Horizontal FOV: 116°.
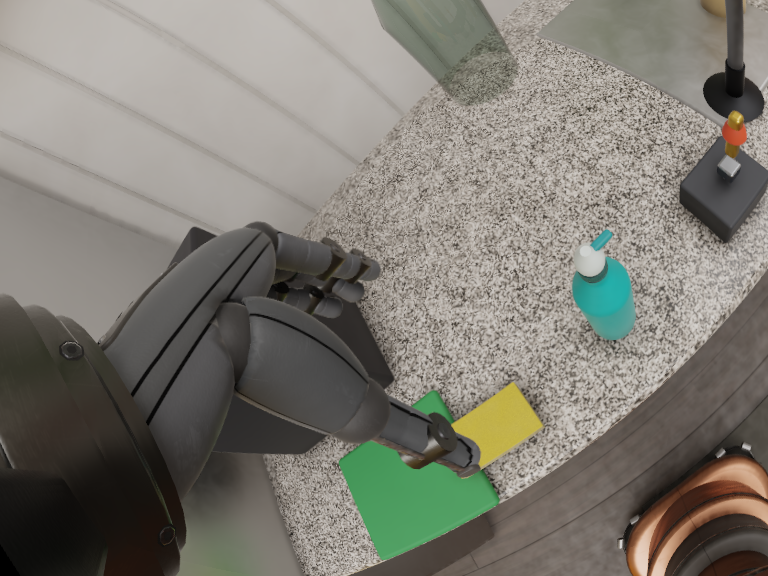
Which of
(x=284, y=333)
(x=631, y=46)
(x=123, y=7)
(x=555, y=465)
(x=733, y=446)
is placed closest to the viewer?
(x=284, y=333)

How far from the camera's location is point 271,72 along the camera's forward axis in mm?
965

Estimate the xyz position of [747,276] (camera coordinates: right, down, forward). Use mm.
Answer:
(495, -16, 348)

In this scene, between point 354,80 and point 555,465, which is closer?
point 555,465

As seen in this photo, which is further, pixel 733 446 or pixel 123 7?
pixel 733 446

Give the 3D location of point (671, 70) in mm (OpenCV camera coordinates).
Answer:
(523, -396, 468)

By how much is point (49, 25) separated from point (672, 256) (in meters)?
1.46

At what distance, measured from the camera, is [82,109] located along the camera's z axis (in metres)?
0.76

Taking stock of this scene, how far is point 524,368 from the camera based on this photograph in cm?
53.6

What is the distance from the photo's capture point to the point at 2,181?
2.227 feet

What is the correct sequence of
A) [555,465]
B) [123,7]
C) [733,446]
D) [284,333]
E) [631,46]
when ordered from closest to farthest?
[284,333] → [555,465] → [631,46] → [123,7] → [733,446]

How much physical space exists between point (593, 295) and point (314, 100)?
1.05 metres

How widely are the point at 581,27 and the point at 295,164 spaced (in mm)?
967

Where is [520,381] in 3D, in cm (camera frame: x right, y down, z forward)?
(20.5, 14.1, 53.4)

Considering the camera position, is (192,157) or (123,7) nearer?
(123,7)

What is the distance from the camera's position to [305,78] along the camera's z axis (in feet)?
3.35

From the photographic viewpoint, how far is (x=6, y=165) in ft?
2.33

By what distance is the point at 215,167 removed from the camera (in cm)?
110.2

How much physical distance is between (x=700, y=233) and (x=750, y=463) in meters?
0.83

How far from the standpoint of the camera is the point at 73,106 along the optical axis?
73.8 centimetres

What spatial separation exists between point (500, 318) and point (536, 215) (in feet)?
0.60

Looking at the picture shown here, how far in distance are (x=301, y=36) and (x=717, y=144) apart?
41.31 inches

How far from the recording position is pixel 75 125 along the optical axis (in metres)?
0.78
